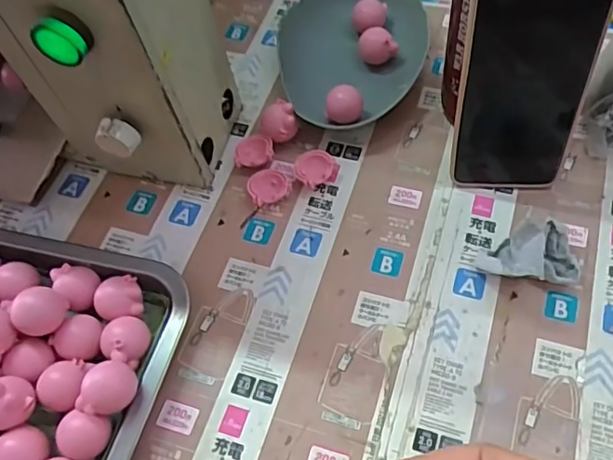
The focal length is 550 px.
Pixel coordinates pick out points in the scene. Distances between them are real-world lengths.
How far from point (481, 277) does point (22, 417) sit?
11.48 inches

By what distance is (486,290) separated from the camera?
0.361 metres

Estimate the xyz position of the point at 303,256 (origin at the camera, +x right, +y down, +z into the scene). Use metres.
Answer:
(-0.002, 0.019, 0.390)

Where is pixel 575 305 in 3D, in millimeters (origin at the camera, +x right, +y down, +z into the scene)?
(175, 49, 347)

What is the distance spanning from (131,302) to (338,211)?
153 millimetres

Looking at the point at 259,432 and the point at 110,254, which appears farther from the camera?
the point at 110,254

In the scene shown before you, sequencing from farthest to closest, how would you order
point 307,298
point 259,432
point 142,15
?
1. point 307,298
2. point 259,432
3. point 142,15

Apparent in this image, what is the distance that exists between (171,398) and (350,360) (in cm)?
11.4

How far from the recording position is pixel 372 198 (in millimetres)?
407

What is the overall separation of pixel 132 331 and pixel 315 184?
162 millimetres

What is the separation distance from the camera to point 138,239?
0.409 m

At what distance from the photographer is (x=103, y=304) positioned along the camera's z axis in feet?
1.193

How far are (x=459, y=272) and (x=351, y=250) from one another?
7.6cm

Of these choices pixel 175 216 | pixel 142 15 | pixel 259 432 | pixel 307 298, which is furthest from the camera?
pixel 175 216

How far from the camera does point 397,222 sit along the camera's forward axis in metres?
0.394

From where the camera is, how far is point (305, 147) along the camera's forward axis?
0.435 m

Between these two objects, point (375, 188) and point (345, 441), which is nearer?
point (345, 441)

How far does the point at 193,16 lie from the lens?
354mm

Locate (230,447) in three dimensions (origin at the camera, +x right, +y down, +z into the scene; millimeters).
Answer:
(-45, 129, 332)

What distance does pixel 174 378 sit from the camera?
1.169ft

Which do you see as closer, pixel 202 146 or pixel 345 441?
pixel 345 441

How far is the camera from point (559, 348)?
336 mm

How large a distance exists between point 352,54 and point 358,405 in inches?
11.19
